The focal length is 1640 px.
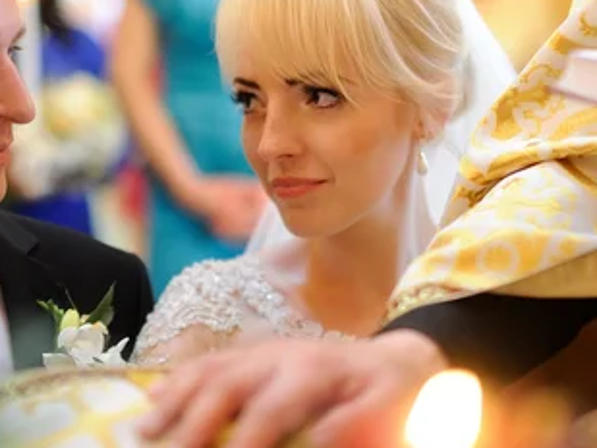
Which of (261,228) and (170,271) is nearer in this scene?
(261,228)

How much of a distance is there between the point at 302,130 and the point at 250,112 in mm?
111

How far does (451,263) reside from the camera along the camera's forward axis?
113 centimetres

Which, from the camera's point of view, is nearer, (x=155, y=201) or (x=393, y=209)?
(x=393, y=209)

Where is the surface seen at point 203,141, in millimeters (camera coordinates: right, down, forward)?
(-239, -207, 4136)

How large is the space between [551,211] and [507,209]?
0.03m

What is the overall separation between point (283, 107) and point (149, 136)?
1.84 metres

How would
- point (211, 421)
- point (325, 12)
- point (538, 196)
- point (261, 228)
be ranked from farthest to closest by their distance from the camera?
point (261, 228), point (325, 12), point (538, 196), point (211, 421)

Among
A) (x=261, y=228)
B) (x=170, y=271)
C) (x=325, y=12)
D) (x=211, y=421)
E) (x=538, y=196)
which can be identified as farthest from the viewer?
(x=170, y=271)

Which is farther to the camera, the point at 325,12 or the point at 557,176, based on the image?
the point at 325,12

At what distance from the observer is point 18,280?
1979 millimetres

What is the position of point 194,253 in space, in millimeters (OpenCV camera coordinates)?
(-246, 70, 3873)

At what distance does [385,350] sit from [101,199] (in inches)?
353

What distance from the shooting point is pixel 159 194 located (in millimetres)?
4016

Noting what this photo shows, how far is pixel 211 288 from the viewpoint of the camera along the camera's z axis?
2.37m

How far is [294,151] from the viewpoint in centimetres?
218

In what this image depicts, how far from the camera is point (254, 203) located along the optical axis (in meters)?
3.88

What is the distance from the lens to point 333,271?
2.34m

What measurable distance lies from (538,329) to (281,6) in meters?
1.13

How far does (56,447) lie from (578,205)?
1.43ft

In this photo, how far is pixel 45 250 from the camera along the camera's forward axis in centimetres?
210

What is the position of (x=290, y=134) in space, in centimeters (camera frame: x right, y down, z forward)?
(-1, -12, 218)

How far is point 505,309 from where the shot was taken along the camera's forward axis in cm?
112
